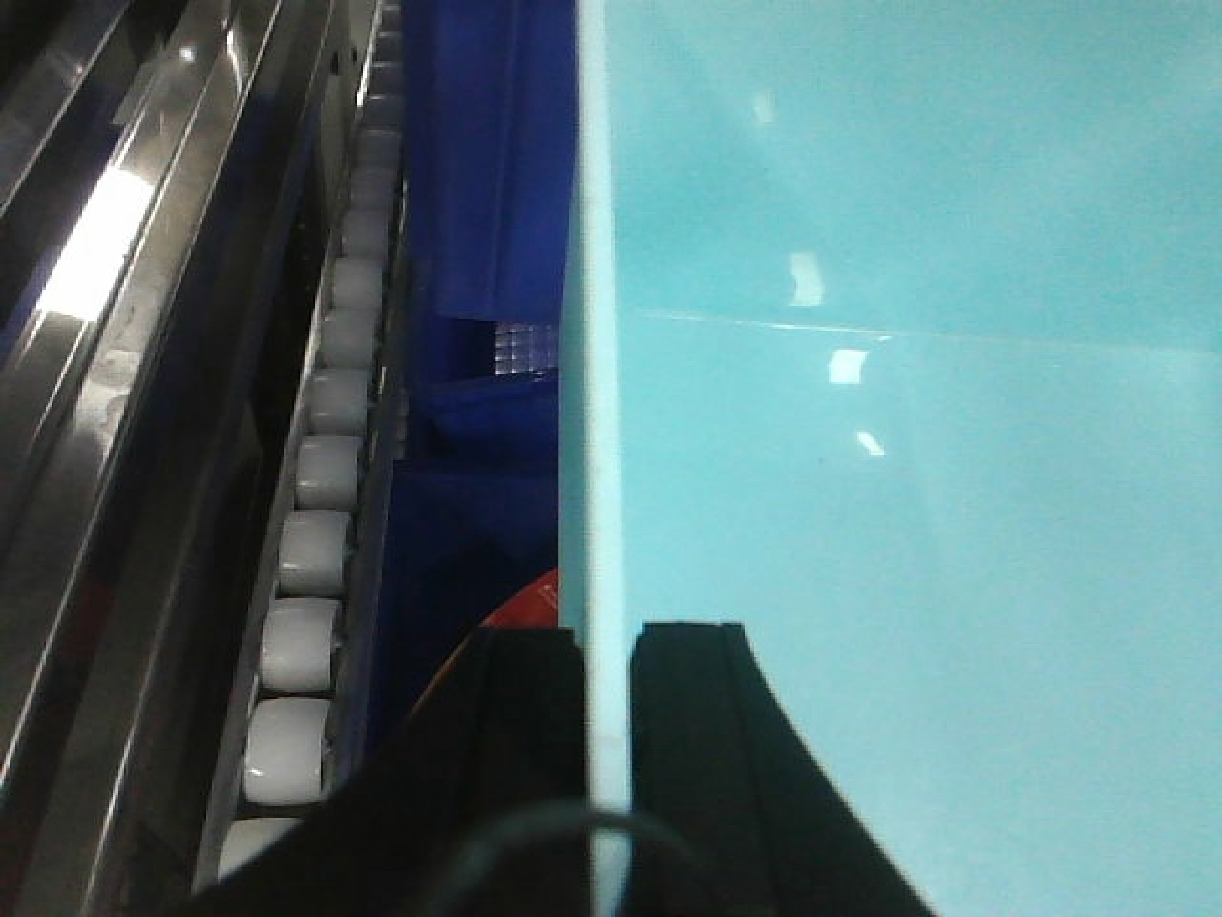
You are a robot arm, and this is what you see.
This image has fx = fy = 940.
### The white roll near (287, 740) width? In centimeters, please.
2.5cm

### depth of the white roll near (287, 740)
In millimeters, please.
322mm

